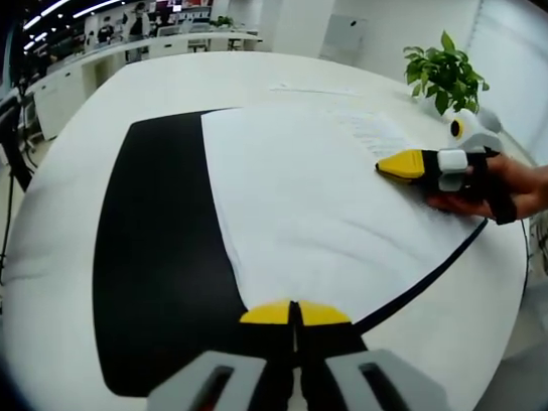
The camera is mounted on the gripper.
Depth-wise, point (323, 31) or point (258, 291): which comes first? point (258, 291)
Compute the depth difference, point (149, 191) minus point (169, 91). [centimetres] -17.4 centimeters
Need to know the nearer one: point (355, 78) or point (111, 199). point (111, 199)
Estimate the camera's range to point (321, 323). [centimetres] 8.3 centimeters
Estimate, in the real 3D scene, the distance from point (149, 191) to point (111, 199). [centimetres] 4.3 centimeters
